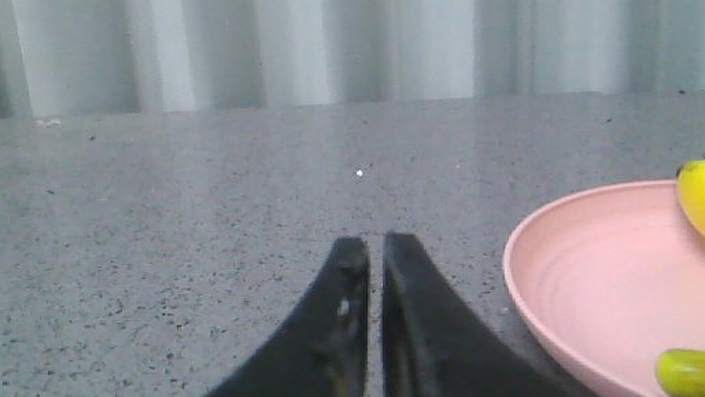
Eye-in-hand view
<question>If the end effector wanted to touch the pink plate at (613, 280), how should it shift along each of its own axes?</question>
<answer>120 mm to the right, 116 mm down, 184 mm forward</answer>
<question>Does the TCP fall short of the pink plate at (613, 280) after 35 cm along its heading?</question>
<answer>no</answer>
